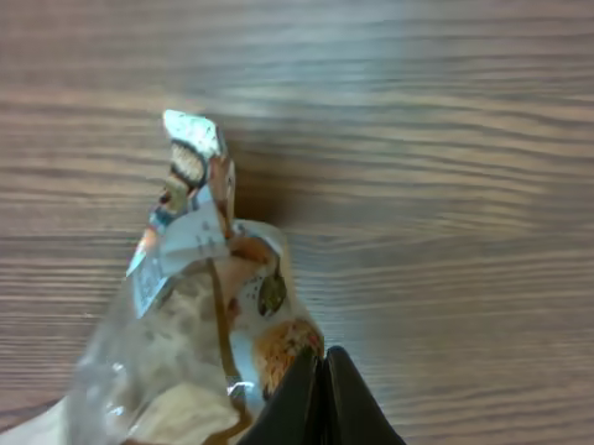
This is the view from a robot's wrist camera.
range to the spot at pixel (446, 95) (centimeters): 19.2
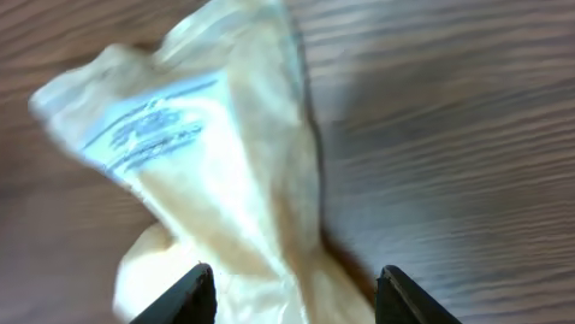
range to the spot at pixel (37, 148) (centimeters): 24.3
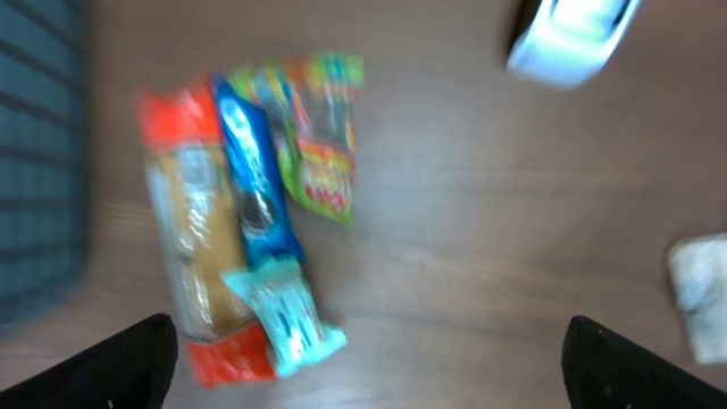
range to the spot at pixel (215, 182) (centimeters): 35.6
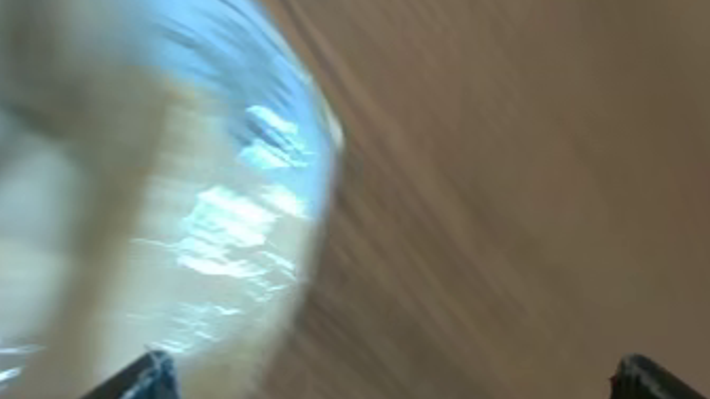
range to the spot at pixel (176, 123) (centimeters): 19.0
